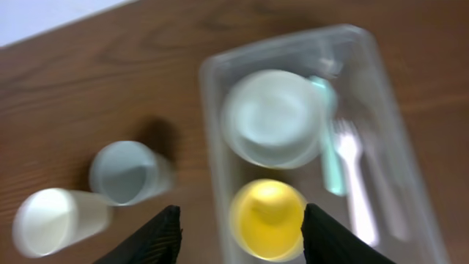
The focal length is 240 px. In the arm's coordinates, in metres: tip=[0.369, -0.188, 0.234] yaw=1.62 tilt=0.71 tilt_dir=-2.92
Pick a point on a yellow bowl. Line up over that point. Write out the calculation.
Yellow bowl: pixel (267, 204)
Spot straight below the gripper: (258, 201)
Error right in the picture ~ 0.010 m
Error up in the picture ~ -0.002 m
Picture right, in the arm's axes = (cos(yaw), sin(yaw)) = (cos(1.62), sin(1.62)) = (-0.049, 0.999)
Picture up, in the arm's axes = (-sin(yaw), cos(yaw)) = (-0.999, -0.049)
Move = error right * picture right + error up * picture up = 0.010 * (-0.049, 0.999) + (-0.002) * (-0.999, -0.049) = (0.002, 0.010) m
New position = tip + move = (0.369, -0.188) + (0.002, 0.010) = (0.371, -0.178) m
Length of the move = sqrt(0.002**2 + 0.010**2) = 0.010 m
Already lined up (within 0.02 m)? 0.010 < 0.02, so yes
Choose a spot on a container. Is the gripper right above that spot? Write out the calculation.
Container: pixel (331, 52)
Spot straight below the gripper: (258, 201)
Error right in the picture ~ 0.087 m
Error up in the picture ~ 0.167 m
Picture right, in the arm's axes = (cos(yaw), sin(yaw)) = (cos(1.62), sin(1.62)) = (-0.049, 0.999)
Picture up, in the arm's axes = (-sin(yaw), cos(yaw)) = (-0.999, -0.049)
Move = error right * picture right + error up * picture up = 0.087 * (-0.049, 0.999) + 0.167 * (-0.999, -0.049) = (-0.171, 0.079) m
New position = tip + move = (0.369, -0.188) + (-0.171, 0.079) = (0.198, -0.109) m
Length of the move = sqrt((-0.171)**2 + 0.079**2) = 0.188 m
Lined up (within 0.02 m)? 0.188 >= 0.02, so no
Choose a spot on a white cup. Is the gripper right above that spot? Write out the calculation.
White cup: pixel (62, 215)
Spot straight below the gripper: (258, 201)
Error right in the picture ~ -0.275 m
Error up in the picture ~ -0.025 m
Picture right, in the arm's axes = (cos(yaw), sin(yaw)) = (cos(1.62), sin(1.62)) = (-0.049, 0.999)
Picture up, in the arm's axes = (-sin(yaw), cos(yaw)) = (-0.999, -0.049)
Move = error right * picture right + error up * picture up = -0.275 * (-0.049, 0.999) + (-0.025) * (-0.999, -0.049) = (0.038, -0.274) m
New position = tip + move = (0.369, -0.188) + (0.038, -0.274) = (0.407, -0.462) m
Length of the move = sqrt(0.038**2 + (-0.274)**2) = 0.277 m
Lined up (within 0.02 m)? 0.277 >= 0.02, so no
